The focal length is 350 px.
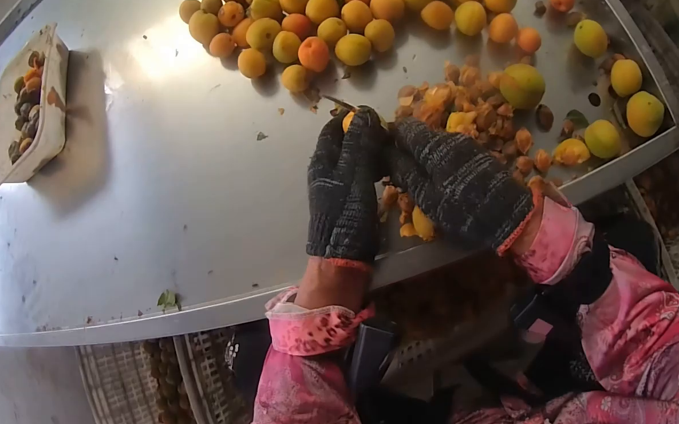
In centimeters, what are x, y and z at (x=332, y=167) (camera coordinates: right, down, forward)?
(-0.6, -3.6, 28.3)

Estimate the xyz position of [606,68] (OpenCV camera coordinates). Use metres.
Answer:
(0.361, -0.177, 0.341)

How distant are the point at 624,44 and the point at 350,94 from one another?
1.282 ft

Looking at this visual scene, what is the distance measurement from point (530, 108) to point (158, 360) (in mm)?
969

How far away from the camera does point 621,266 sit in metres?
0.214

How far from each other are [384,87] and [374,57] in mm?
43

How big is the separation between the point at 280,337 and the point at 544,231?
225 mm

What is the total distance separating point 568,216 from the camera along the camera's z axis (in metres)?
0.236

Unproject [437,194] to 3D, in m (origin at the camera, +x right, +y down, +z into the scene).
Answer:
(0.072, -0.012, 0.253)

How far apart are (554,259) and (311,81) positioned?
0.334 metres

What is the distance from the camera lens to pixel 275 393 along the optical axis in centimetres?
27.7

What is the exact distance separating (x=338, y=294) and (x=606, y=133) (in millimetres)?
338

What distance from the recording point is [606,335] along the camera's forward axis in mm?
227

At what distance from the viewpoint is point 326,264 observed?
26.9cm

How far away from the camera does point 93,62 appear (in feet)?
1.694

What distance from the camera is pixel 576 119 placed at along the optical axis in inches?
13.59

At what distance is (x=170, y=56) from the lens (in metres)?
5.319

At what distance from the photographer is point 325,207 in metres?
0.268
